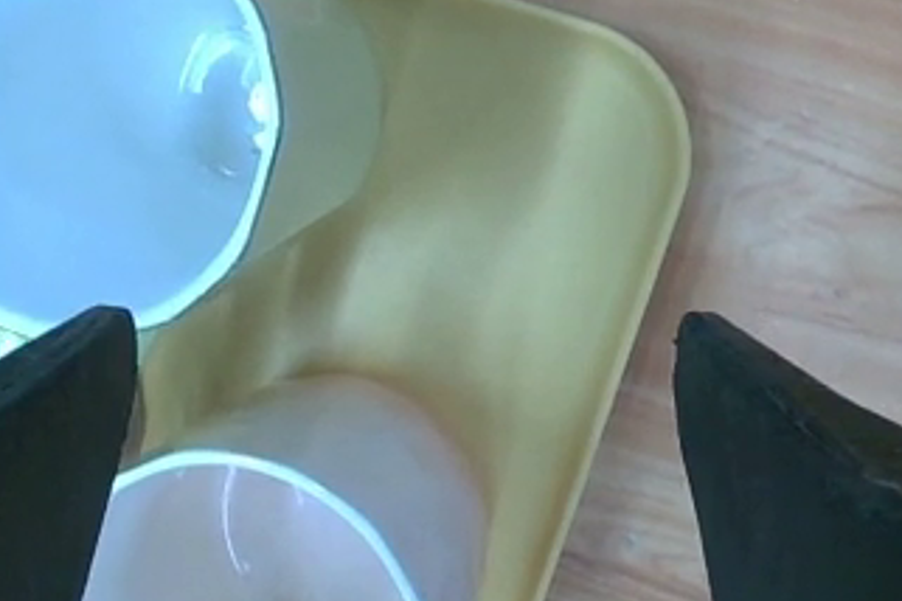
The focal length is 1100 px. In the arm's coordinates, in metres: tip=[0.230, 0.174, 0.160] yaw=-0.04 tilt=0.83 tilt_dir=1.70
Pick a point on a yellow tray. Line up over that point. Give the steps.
Yellow tray: pixel (484, 276)
Where the gripper would land: (520, 244)
Error right in the image ≈ -0.010 m
Error up in the image ≈ -0.009 m
Image right, in the arm's axes = (cos(yaw), sin(yaw)) = (cos(-0.04), sin(-0.04)) = (0.999, -0.040)
Image up, in the arm's axes = (-sin(yaw), cos(yaw)) = (0.040, 0.999)
Move = error right * image right + error up * image up = -0.010 * (0.999, -0.040) + (-0.009) * (0.040, 0.999) = (-0.010, -0.009) m
Goal = tip + move = (0.230, 0.174) + (-0.010, -0.009) = (0.220, 0.165) m
Length of the move = sqrt((-0.010)^2 + (-0.009)^2) = 0.013 m
Lined up to begin with (within 0.02 m)? 0.013 < 0.02, so yes
